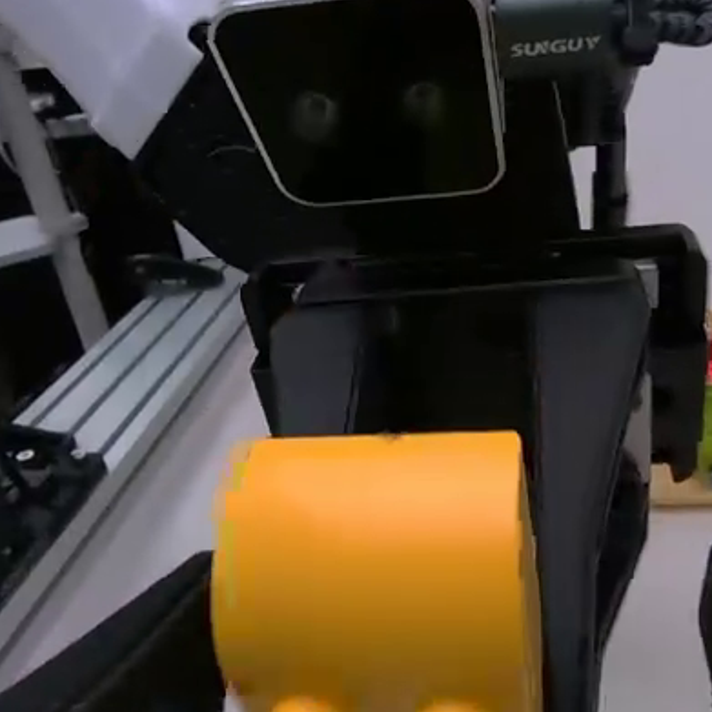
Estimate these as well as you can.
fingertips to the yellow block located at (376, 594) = 2.7 cm
